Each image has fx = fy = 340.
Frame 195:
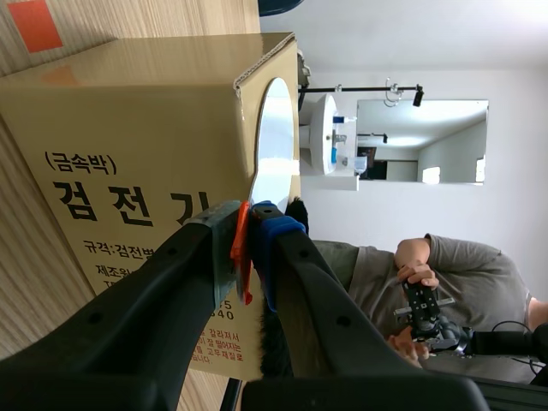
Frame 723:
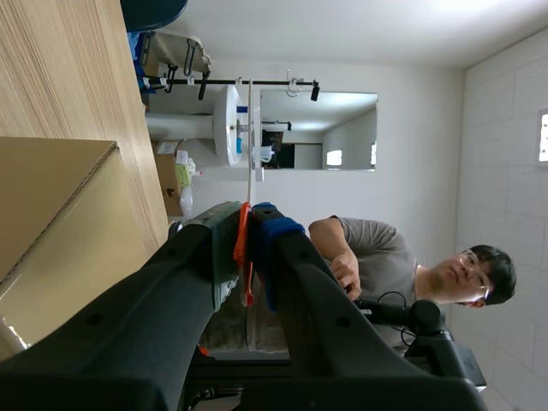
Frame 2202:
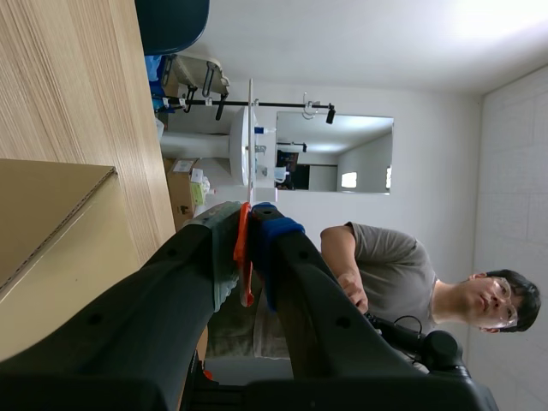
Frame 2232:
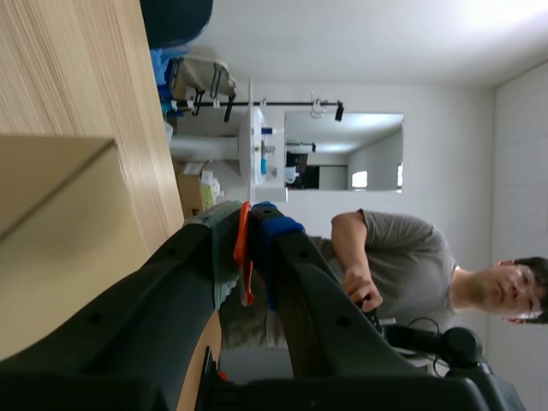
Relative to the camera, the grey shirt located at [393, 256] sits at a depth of 36.6 inches.
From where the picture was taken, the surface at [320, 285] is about 3.0 inches away.
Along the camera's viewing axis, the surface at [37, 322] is 4.2 inches out.
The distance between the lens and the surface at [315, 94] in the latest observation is 94.9 inches.
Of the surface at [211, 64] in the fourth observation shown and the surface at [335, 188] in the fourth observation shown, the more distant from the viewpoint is the surface at [335, 188] in the fourth observation shown.
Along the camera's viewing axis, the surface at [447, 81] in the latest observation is 89.9 inches out.
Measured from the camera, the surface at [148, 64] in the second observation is 77.1 inches away.
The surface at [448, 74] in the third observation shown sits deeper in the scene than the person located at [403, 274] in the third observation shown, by 45.0 inches.
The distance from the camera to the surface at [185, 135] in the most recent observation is 93.9 inches.
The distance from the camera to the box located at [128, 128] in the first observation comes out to 4.6 inches.
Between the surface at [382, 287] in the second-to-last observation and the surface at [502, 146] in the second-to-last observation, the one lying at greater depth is the surface at [502, 146] in the second-to-last observation.
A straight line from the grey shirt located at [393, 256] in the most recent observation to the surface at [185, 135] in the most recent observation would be 73.7 inches long.
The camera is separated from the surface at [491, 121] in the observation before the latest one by 90.4 inches.
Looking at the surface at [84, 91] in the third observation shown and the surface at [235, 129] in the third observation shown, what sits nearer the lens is the surface at [84, 91] in the third observation shown.
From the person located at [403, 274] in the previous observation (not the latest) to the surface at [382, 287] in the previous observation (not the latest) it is 2.8 inches.
